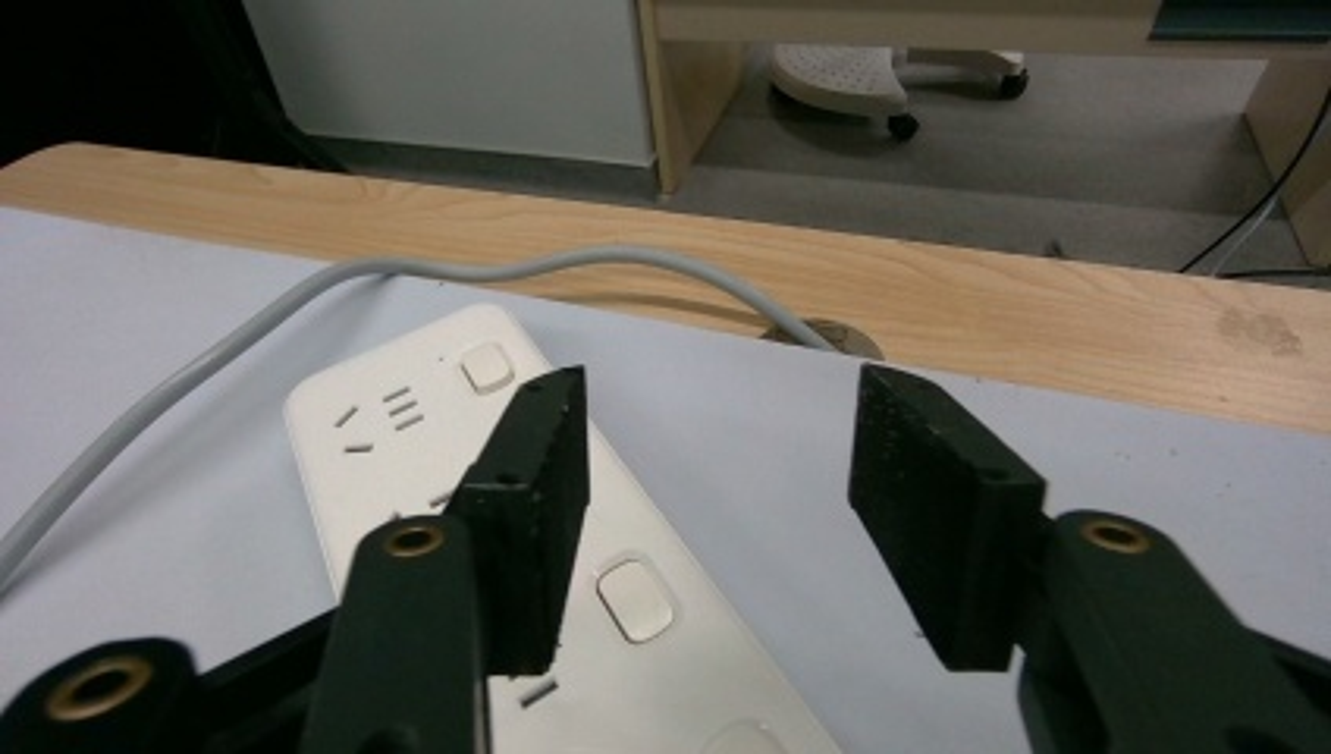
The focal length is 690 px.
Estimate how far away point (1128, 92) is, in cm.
165.1
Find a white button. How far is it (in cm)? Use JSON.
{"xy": [629, 589], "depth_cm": 14.2}
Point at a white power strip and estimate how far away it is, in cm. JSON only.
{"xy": [663, 683], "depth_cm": 12.8}
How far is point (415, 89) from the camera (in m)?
1.451
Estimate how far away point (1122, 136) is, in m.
1.518
